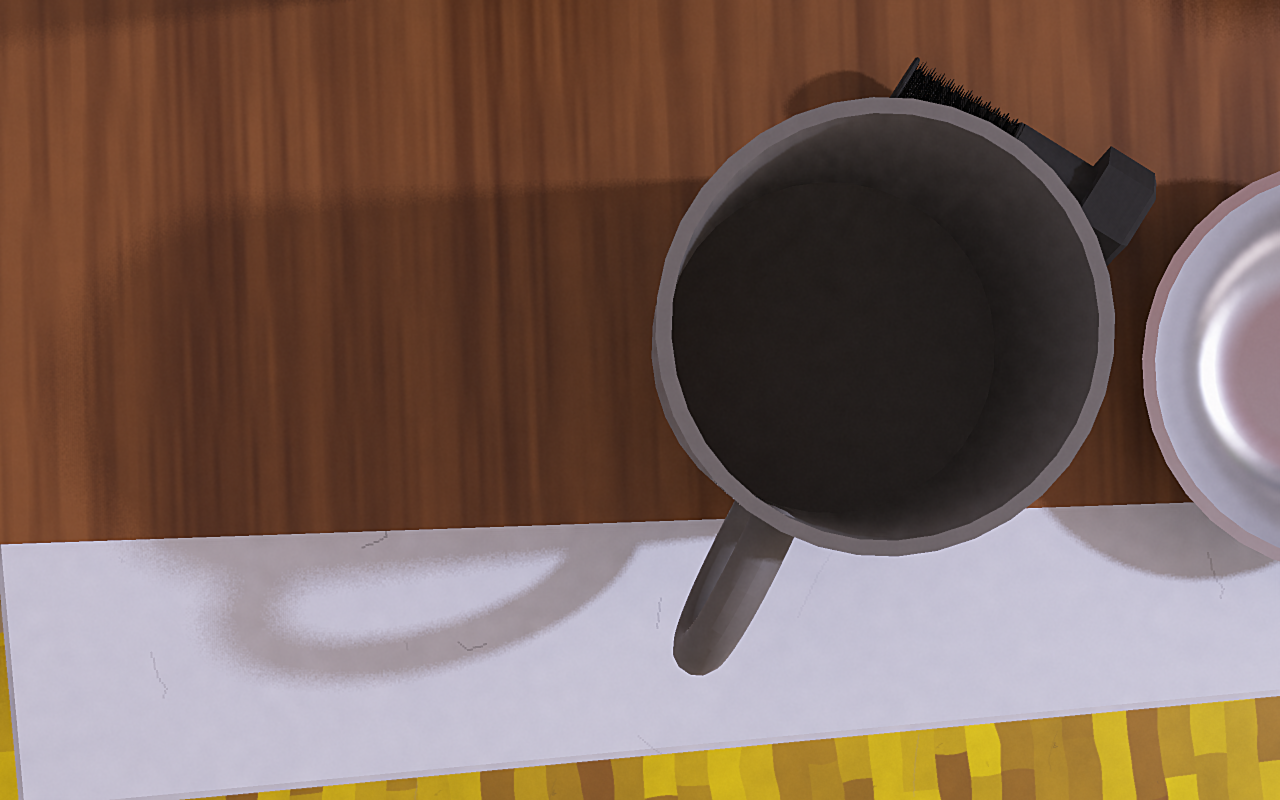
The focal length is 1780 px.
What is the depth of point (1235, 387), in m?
0.432
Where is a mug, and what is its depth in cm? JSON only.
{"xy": [874, 343], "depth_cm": 43.2}
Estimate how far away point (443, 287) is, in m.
0.436
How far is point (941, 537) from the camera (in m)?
0.334
